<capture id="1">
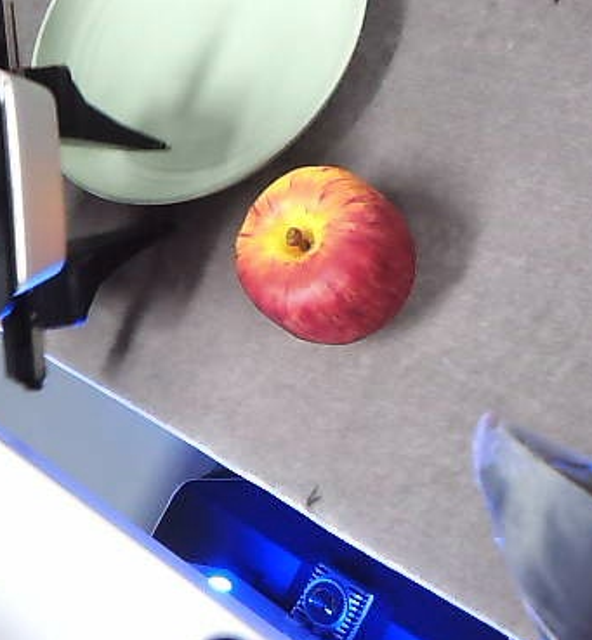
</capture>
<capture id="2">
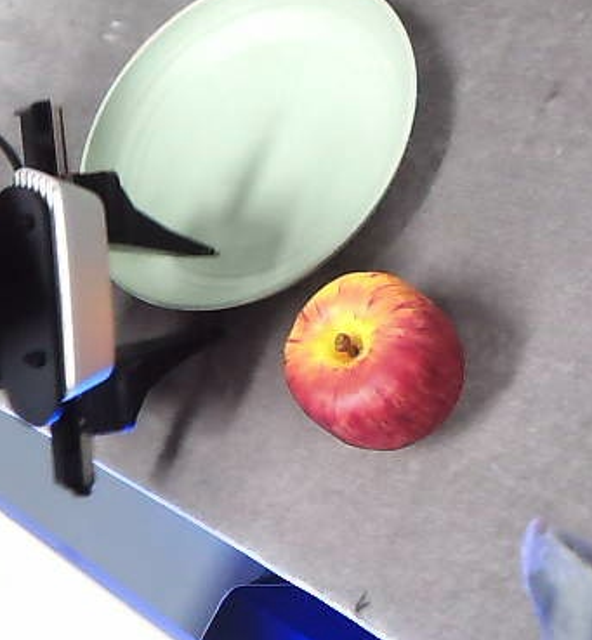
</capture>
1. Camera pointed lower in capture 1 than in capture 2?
Yes
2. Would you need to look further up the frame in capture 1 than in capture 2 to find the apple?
Yes
